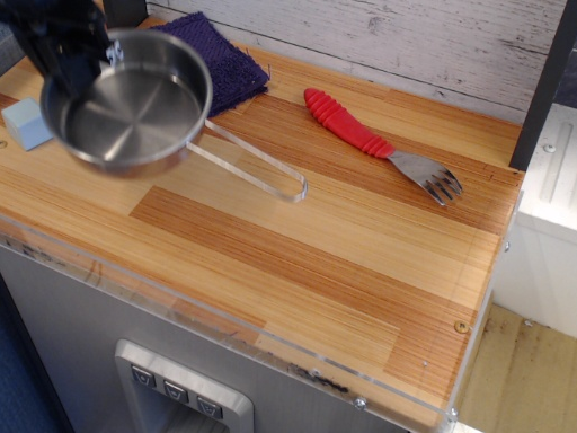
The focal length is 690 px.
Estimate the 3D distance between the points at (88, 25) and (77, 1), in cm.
2.3
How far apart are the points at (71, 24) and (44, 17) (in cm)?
1.8
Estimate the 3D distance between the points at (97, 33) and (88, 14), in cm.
1.1
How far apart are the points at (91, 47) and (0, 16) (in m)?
0.080
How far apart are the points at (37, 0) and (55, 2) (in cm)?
1.1
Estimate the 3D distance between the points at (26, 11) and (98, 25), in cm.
4.7
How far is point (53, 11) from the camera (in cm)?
36.9
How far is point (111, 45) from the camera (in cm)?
37.2
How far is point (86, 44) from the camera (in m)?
0.376
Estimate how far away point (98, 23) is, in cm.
35.7
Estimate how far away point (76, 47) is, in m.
0.387
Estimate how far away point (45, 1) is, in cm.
37.0
